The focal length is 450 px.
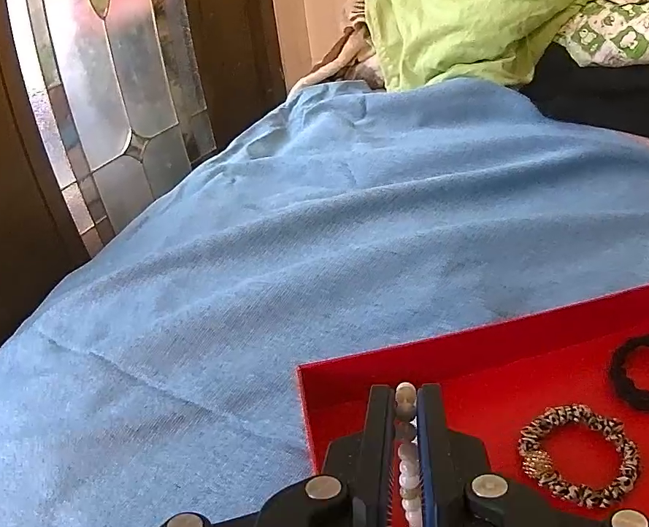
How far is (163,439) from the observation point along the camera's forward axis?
0.735 feet

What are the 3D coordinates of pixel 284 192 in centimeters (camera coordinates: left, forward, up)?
(3.9, 42.5, 6.8)

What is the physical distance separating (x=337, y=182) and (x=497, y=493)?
1.211 feet

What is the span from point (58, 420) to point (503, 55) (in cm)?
59.3

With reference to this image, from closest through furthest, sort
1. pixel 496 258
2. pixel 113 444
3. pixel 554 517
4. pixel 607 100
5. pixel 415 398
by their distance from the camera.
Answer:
pixel 554 517 → pixel 415 398 → pixel 113 444 → pixel 496 258 → pixel 607 100

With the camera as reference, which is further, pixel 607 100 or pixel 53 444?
pixel 607 100

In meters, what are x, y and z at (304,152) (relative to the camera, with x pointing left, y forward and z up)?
(0.025, 0.507, 0.127)

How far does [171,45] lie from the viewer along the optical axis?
0.783m

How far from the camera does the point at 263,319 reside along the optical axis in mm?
285

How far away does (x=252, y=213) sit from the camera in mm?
401

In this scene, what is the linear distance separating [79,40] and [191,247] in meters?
0.567

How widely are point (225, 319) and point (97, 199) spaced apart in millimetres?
602

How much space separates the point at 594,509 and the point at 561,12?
0.592m

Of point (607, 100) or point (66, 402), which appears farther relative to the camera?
point (607, 100)

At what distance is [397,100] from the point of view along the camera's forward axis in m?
0.529

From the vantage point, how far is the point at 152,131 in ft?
2.678

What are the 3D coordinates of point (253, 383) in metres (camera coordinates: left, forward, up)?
(0.042, 0.250, -0.068)

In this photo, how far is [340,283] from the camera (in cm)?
29.9

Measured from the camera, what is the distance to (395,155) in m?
0.434

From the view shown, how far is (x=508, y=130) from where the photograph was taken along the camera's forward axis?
45.0cm

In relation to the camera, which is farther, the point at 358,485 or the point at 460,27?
the point at 460,27

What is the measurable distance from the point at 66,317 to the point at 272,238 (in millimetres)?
182

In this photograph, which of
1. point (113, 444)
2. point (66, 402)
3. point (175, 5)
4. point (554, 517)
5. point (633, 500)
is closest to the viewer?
point (554, 517)
